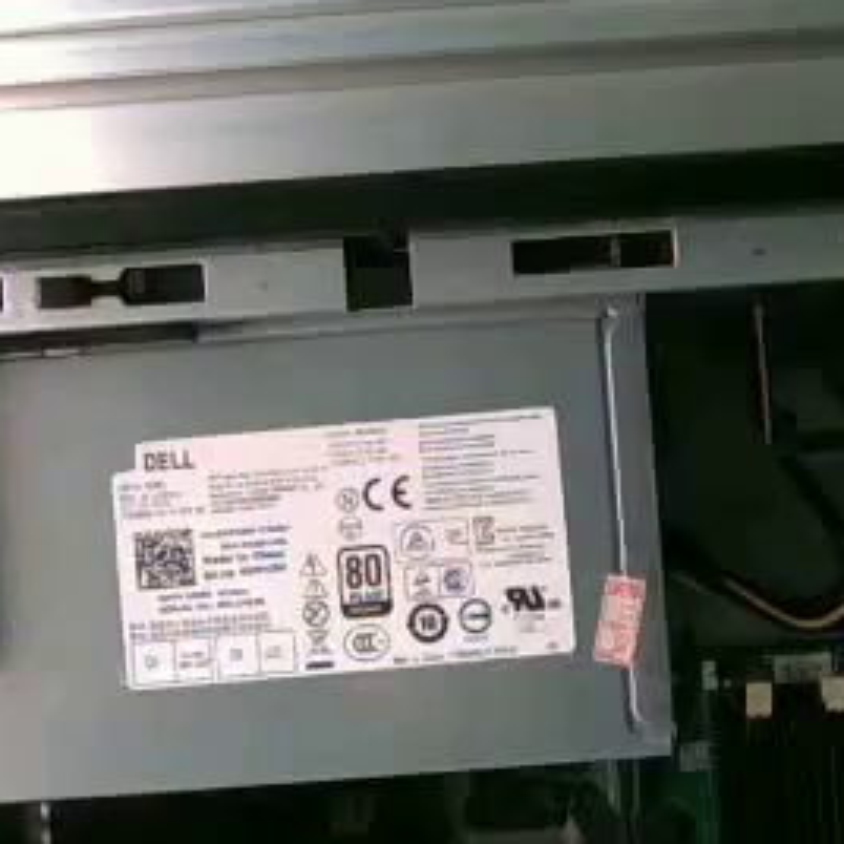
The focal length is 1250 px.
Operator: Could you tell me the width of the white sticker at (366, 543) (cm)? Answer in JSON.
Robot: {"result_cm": 4.3}
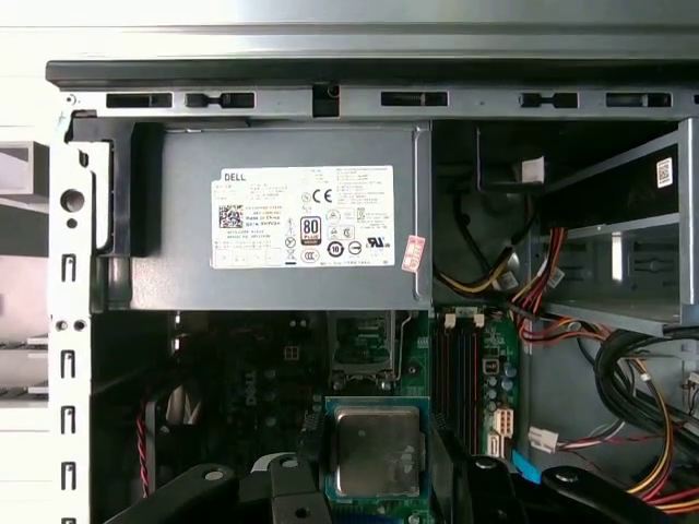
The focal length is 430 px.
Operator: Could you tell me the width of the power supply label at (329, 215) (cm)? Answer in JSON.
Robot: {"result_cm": 4.2}
